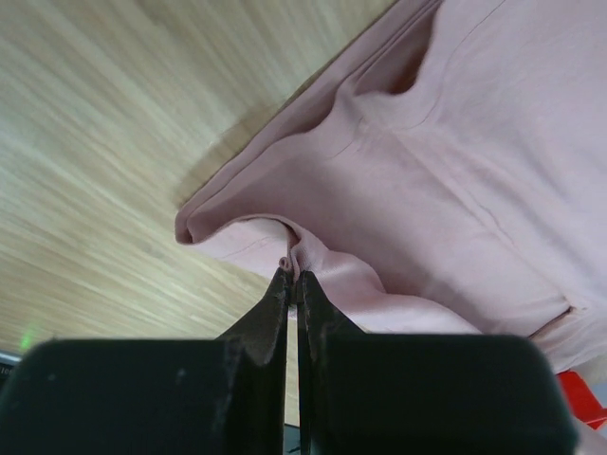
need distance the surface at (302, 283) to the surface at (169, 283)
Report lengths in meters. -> 0.140
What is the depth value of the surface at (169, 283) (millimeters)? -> 237
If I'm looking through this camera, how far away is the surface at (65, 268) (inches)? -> 8.2
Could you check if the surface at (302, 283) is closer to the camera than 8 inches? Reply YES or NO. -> YES.
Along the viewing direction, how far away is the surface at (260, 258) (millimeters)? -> 205
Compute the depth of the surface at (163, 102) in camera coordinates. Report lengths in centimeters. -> 14.7
